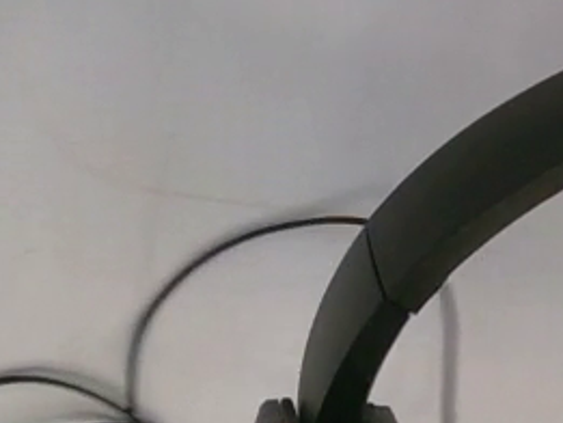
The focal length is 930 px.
What's the spatial distance between point (95,251) and point (514,72)?
[A] 58.2 centimeters [B] 16.4 centimeters [C] 30.9 centimeters
Answer: B
Could you tell me how far apart point (37,85) and point (294,344) really are?
[A] 56.9 centimeters [B] 12.0 centimeters [C] 26.1 centimeters
Answer: B
Please determine how far apart point (326,59) and point (458,50) are.
[A] 5.0 centimeters [B] 24.8 centimeters [C] 8.5 centimeters [D] 14.5 centimeters
Answer: A
What's the camera depth reading for point (318,270)?
[A] 18.0 centimeters [B] 32.7 centimeters
Answer: B
